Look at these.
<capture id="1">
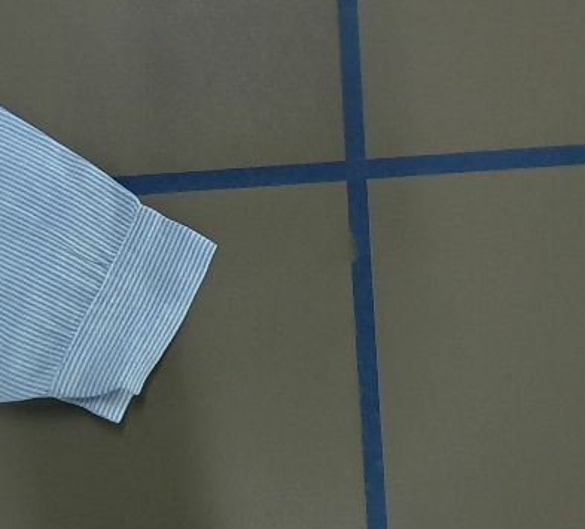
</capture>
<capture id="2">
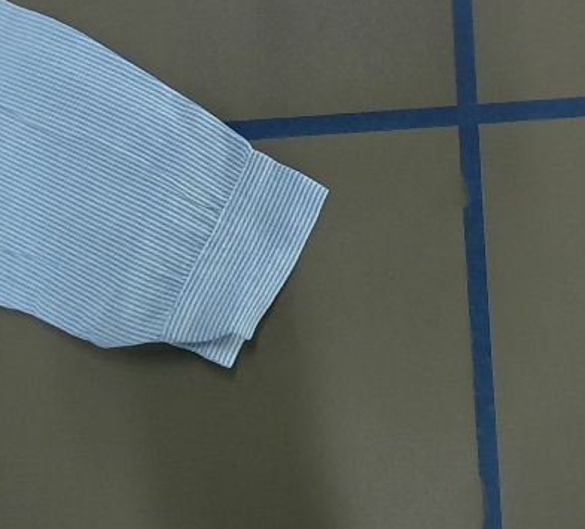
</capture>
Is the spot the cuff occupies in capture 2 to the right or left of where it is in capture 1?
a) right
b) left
a
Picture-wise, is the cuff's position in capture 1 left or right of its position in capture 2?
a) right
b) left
b
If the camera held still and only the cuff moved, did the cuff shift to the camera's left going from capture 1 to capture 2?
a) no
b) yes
a
